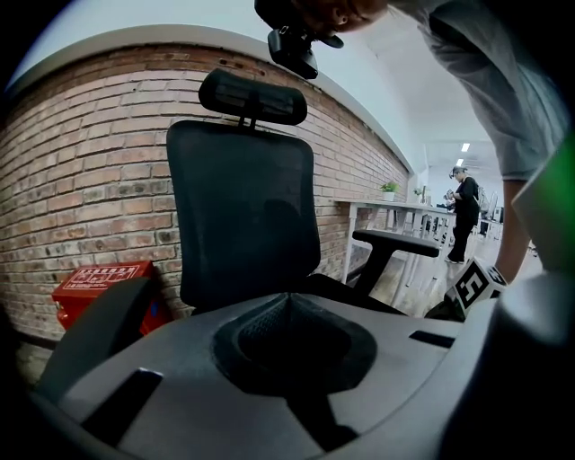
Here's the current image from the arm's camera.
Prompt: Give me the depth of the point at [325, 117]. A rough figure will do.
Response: Its depth is about 72 centimetres.

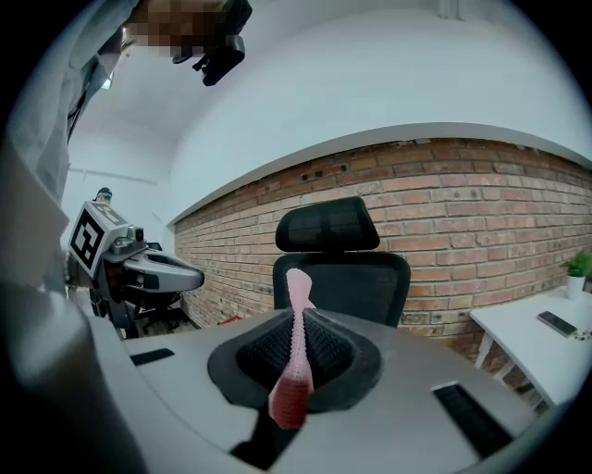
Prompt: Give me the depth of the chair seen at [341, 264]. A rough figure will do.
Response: Its depth is about 51 centimetres.

